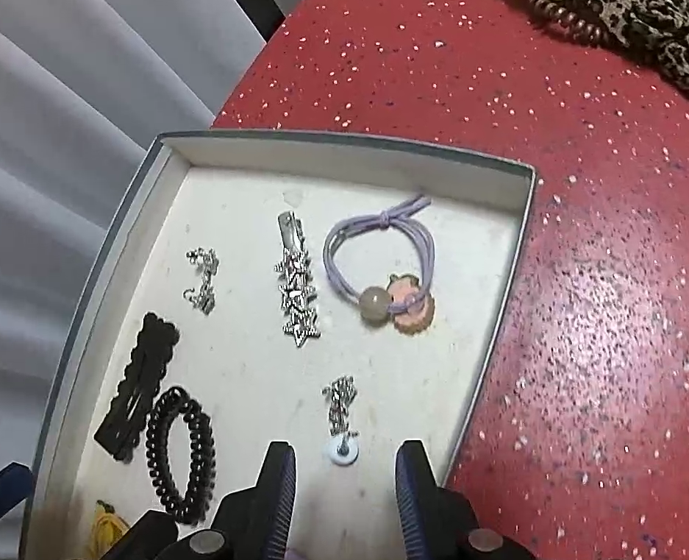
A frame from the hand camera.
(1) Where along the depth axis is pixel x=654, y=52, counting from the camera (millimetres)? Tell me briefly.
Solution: Pixel x=654, y=52 sits about 184mm away.
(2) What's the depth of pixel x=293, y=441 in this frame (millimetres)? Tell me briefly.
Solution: Estimated at 185mm.
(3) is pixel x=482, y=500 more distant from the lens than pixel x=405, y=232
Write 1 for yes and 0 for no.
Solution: 0
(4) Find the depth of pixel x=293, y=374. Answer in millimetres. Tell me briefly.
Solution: Roughly 196mm from the viewpoint.
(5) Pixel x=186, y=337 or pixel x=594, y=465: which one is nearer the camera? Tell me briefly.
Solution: That's pixel x=594, y=465.
